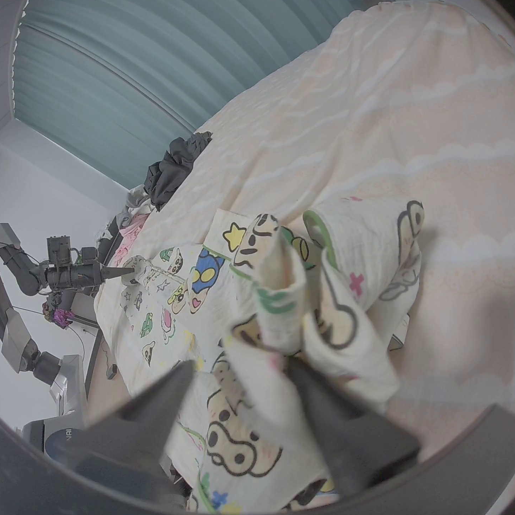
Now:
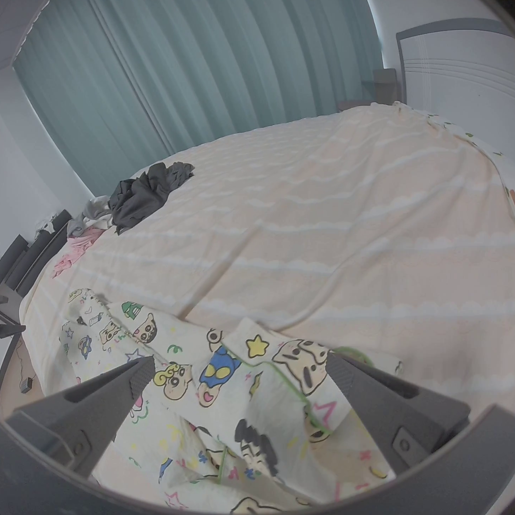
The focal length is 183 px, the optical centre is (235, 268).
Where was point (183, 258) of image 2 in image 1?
[205, 201]
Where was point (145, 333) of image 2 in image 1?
[175, 266]
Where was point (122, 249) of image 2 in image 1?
[162, 219]
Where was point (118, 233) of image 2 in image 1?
[159, 210]
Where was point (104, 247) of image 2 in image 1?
[149, 225]
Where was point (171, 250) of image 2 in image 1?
[196, 200]
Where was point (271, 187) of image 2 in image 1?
[274, 115]
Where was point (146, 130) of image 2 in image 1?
[163, 120]
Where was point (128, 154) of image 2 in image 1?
[155, 147]
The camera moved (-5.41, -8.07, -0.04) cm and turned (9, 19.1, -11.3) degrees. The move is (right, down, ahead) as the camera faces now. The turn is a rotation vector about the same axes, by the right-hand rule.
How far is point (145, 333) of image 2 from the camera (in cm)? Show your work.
Match in image 1: (175, 266)
Lens distortion: too large to triangulate
Estimated depth: about 23.3 cm
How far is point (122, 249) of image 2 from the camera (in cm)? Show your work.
Match in image 1: (162, 219)
Lens distortion: too large to triangulate
Estimated depth: about 46.3 cm
